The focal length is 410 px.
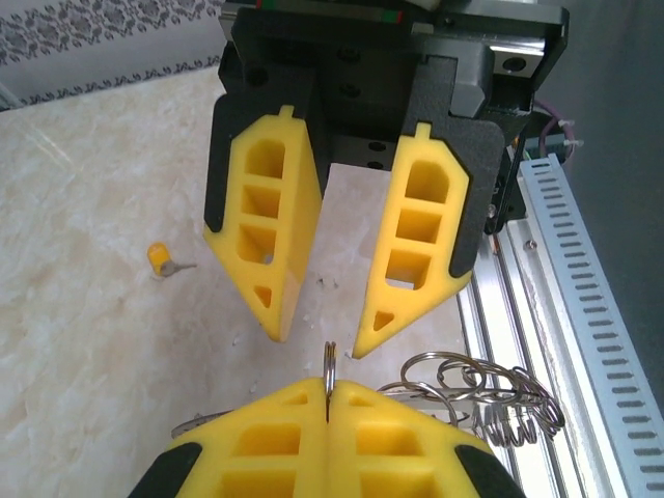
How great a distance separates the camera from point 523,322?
357mm

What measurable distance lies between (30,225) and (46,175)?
8.8cm

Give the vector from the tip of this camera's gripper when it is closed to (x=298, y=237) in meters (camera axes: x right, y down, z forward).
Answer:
(-0.009, -0.039, 0.029)

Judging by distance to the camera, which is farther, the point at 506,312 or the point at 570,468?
the point at 506,312

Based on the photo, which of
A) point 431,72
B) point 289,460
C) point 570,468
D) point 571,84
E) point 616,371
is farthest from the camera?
point 571,84

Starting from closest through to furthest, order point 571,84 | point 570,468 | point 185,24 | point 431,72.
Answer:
point 431,72
point 570,468
point 571,84
point 185,24

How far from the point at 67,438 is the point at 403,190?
0.439m

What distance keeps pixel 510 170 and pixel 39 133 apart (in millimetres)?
691

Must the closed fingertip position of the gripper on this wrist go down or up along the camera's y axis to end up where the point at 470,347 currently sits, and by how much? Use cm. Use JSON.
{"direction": "down", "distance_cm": 4.9}

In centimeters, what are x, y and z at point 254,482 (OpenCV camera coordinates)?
(-1.1, 3.5, 6.1)

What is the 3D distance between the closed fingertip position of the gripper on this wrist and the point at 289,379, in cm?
29.5

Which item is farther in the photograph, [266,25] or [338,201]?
[338,201]

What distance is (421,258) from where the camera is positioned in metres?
0.108

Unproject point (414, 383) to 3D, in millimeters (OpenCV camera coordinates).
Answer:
(70, 103, 320)

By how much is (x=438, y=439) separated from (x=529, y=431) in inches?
11.95

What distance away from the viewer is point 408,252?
10.7 cm

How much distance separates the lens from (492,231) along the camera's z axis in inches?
15.75

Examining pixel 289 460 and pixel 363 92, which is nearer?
pixel 289 460

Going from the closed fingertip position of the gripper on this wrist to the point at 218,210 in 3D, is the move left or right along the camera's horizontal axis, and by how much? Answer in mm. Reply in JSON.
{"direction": "left", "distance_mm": 30}

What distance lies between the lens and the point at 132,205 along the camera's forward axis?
0.523 meters

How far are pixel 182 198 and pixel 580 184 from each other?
0.449 meters

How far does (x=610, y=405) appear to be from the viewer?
0.314 m

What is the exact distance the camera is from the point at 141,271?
46.9cm

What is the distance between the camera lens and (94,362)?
1.394 ft

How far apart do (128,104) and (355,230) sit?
1.453 ft

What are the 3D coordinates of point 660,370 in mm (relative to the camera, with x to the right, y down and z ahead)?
(264, 93, 318)

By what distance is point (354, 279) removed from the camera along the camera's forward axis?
41.0cm
